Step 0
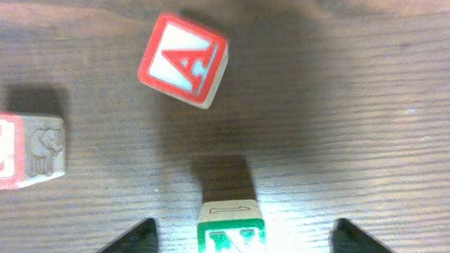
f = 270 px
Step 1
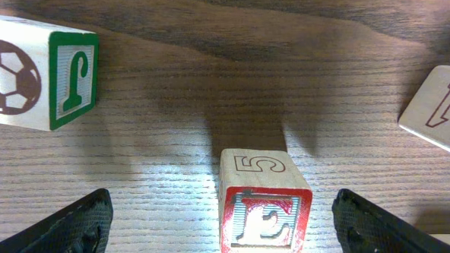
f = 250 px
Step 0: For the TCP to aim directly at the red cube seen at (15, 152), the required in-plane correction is 92mm to the left and 20mm up.
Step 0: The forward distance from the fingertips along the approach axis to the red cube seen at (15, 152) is 24mm.
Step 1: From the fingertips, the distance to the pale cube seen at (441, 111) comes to 91mm.
